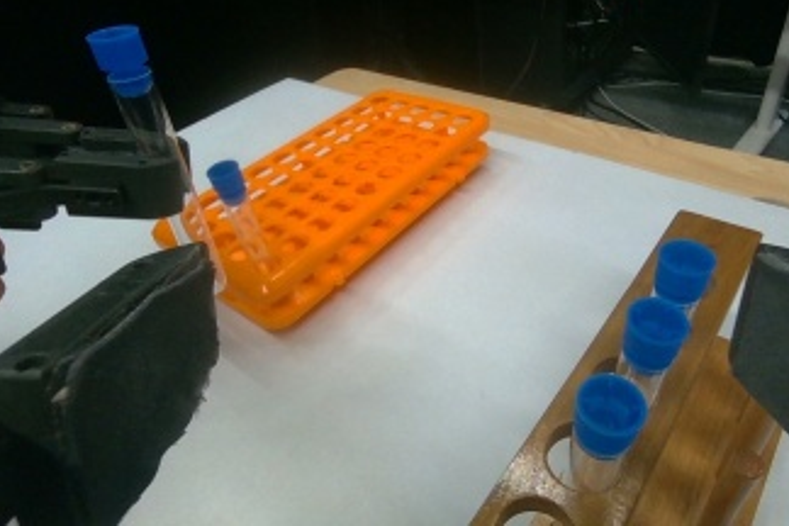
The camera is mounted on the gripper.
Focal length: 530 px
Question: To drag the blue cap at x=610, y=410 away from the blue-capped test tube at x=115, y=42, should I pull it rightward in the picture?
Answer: yes

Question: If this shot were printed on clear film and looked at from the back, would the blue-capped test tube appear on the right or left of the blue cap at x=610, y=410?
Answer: right

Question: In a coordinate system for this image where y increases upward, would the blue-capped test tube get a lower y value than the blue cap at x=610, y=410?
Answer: no

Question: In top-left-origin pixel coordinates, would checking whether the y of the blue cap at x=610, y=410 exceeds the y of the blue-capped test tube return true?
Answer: yes

